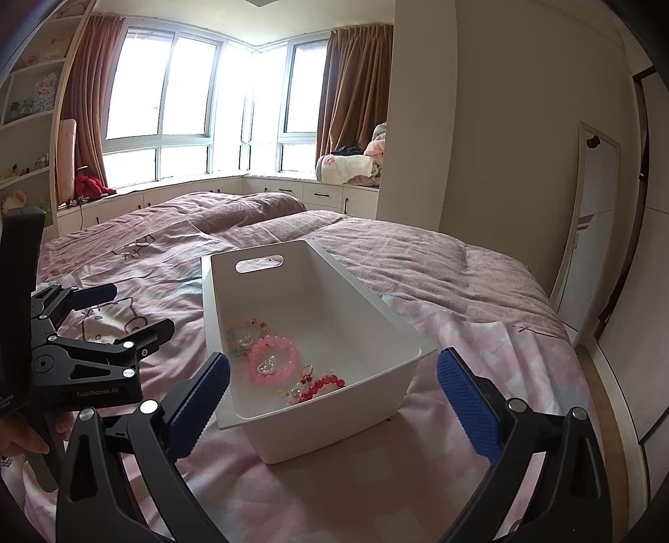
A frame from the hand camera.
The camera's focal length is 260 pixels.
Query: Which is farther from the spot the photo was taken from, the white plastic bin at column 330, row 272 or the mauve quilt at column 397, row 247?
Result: The mauve quilt.
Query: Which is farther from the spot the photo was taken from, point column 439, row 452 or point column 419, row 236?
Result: Point column 419, row 236.
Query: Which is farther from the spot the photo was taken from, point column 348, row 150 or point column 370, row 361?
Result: Point column 348, row 150.
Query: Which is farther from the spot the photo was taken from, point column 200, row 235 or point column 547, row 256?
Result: Point column 547, row 256.
